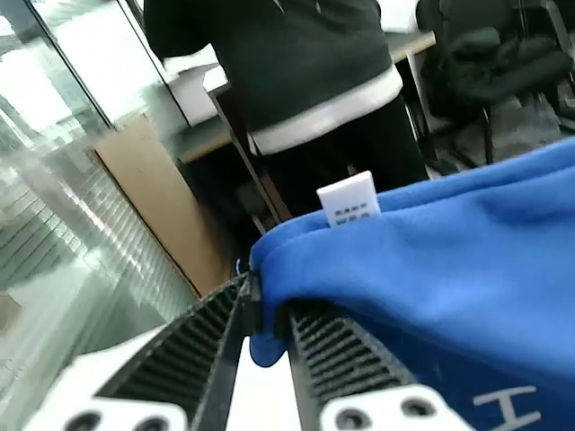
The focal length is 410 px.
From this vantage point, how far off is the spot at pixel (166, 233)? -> 1.20 m
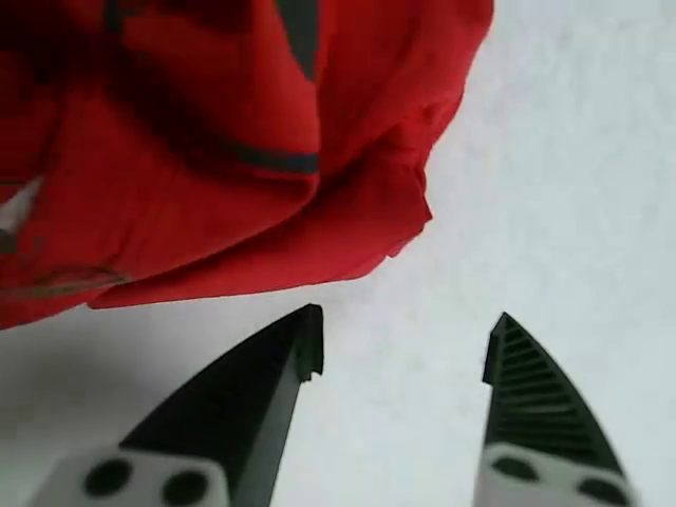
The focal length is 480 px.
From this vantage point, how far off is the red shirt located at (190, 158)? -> 0.14 m
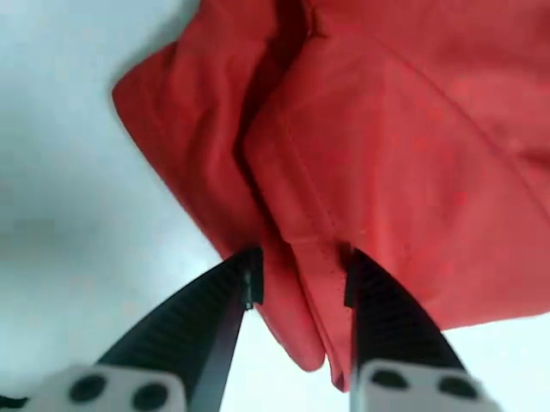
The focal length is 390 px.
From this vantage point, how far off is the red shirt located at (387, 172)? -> 0.14 m
